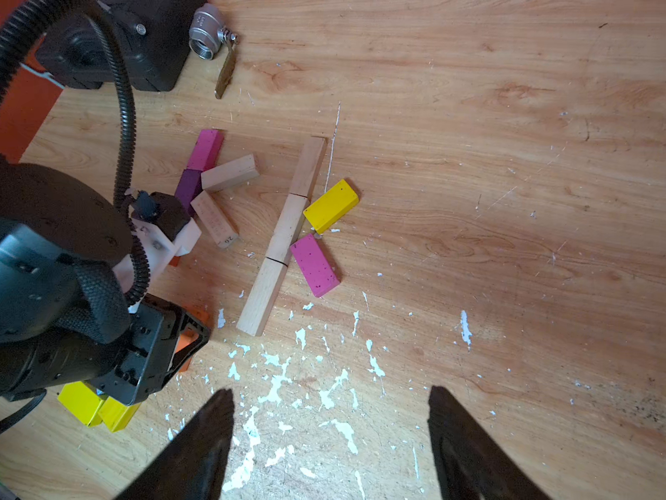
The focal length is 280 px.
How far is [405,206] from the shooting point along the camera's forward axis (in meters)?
0.310

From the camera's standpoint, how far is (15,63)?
100mm

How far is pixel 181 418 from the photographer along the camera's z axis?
0.971 feet

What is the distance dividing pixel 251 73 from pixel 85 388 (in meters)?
0.438

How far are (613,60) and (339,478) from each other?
499 millimetres

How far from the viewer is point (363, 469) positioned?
0.250 m

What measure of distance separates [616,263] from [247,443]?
1.244 feet

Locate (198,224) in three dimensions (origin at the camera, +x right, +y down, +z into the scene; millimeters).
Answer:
(-175, -32, 363)

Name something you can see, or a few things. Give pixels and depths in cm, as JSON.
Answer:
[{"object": "plain-wood stem", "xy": [283, 234], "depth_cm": 31.8}]

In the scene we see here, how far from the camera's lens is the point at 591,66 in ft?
1.028

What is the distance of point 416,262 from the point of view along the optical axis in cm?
29.0

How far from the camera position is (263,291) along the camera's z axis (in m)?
0.302

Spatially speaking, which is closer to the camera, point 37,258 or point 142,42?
point 37,258

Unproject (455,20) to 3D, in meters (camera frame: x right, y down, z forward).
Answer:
(0.166, -0.291, 0.373)

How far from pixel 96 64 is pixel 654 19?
762 mm

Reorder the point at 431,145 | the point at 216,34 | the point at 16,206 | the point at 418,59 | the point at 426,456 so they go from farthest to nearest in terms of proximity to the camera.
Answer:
the point at 216,34
the point at 418,59
the point at 431,145
the point at 426,456
the point at 16,206

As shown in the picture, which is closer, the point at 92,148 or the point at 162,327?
the point at 162,327

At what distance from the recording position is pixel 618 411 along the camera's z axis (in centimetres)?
22.6
